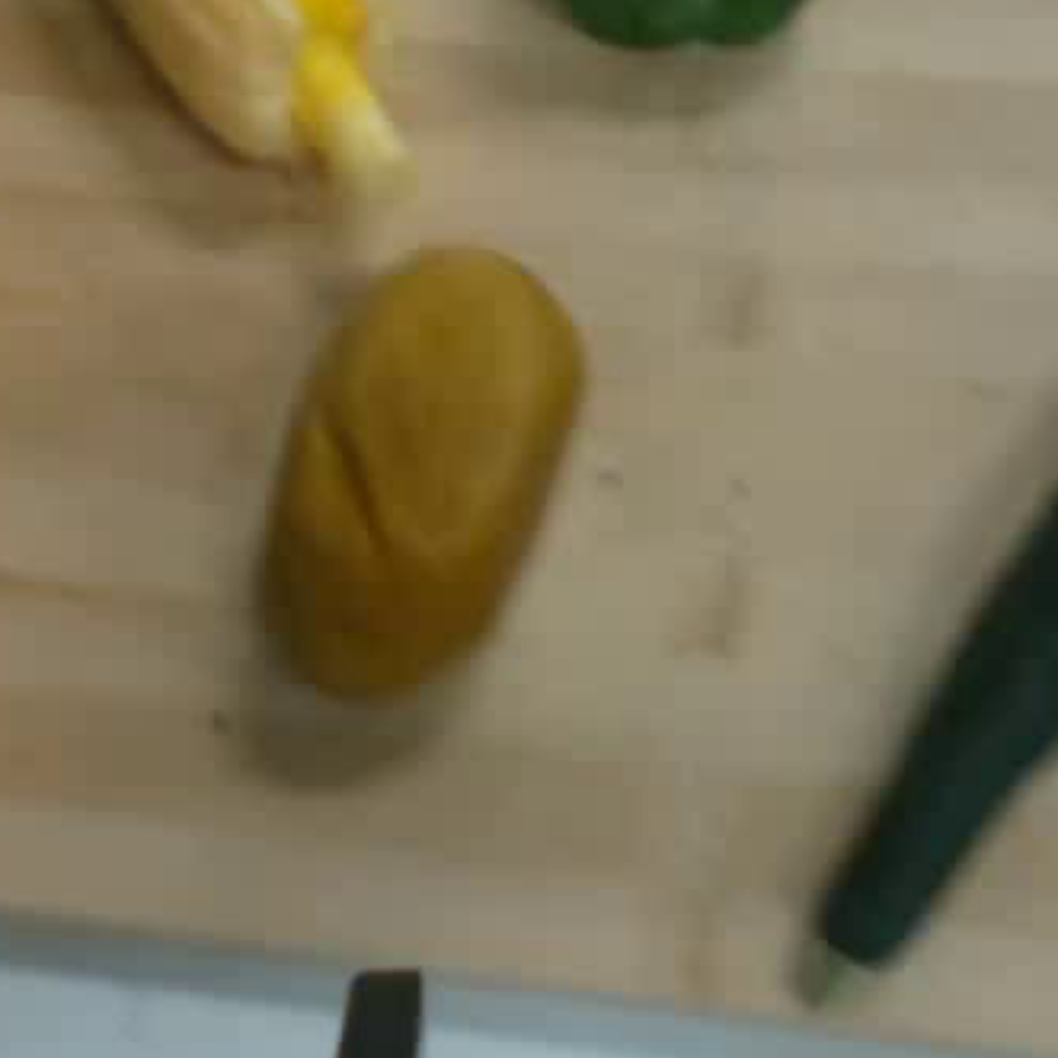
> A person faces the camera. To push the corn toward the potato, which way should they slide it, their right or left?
left
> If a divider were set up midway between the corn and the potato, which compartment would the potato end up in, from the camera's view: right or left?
right
